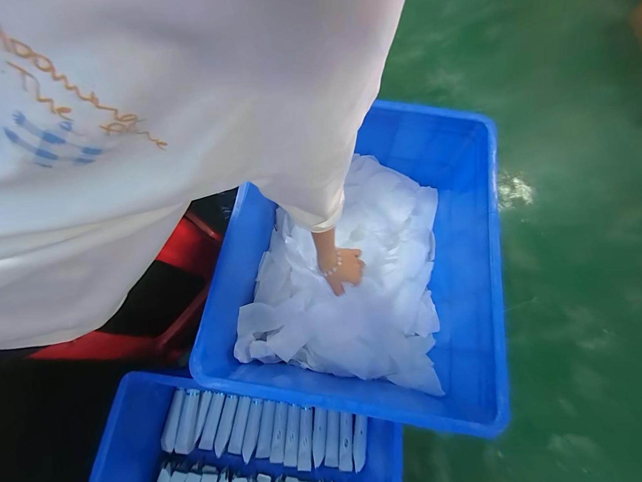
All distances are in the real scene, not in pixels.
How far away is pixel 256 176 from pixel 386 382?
59.8 cm

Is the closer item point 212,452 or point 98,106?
point 98,106

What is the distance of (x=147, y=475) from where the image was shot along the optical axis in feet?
2.062

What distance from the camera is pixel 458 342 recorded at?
22.77 inches

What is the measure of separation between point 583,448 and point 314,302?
2.570 feet

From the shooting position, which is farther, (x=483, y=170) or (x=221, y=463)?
(x=221, y=463)

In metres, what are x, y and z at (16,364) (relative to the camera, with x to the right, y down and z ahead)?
(-1.209, 0.492, 1.122)

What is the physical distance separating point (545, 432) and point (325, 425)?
0.570 meters

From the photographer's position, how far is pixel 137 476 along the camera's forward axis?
59.5cm

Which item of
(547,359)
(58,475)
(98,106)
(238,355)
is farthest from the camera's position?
(58,475)

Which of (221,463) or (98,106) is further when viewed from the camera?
(221,463)

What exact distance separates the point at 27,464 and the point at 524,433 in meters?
1.591

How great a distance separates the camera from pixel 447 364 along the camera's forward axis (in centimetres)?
60.3

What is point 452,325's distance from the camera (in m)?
0.619

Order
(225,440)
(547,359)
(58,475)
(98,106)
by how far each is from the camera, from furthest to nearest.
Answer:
(58,475)
(547,359)
(225,440)
(98,106)

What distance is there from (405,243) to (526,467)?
625 mm

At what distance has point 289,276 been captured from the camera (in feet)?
2.306

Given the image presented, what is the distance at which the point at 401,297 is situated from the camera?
28.19 inches

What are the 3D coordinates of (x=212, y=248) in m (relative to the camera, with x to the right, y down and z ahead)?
(-0.275, 0.020, 0.715)

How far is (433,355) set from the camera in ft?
2.202

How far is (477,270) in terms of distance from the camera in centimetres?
53.8

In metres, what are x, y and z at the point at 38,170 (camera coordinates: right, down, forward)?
(-0.165, -0.041, 0.164)

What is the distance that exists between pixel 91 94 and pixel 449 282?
0.690m
